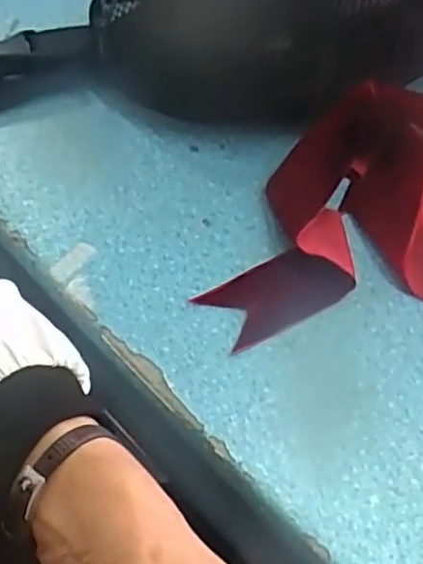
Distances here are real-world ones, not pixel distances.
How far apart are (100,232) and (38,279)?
1.64 inches

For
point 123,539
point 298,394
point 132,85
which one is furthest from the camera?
point 132,85

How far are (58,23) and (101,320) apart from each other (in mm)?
211

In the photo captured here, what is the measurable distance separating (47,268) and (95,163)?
7.0 centimetres

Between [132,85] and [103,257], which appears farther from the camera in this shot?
[132,85]

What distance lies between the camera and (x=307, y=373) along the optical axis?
32.1cm

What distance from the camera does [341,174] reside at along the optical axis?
38.1 centimetres

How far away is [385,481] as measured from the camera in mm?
293

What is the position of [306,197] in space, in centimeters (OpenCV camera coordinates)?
(5.0, -4.1, 36.7)

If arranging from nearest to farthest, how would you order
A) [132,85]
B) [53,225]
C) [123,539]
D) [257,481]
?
1. [123,539]
2. [257,481]
3. [53,225]
4. [132,85]

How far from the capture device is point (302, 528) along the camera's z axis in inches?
10.82

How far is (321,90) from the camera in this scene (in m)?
0.39

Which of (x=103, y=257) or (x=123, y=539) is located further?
(x=103, y=257)

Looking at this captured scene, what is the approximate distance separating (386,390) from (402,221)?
0.315 ft

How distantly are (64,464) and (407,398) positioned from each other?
19.2 cm

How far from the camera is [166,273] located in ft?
1.13

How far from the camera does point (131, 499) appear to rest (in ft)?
0.59

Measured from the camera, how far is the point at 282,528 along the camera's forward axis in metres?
0.28

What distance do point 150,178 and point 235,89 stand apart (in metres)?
0.07

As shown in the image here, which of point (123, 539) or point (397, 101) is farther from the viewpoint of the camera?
point (397, 101)

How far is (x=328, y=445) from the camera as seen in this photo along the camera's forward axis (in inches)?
11.80

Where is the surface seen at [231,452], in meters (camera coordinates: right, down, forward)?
(0.010, 0.081, 0.292)

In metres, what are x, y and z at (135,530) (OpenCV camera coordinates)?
(-0.022, 0.071, 0.172)
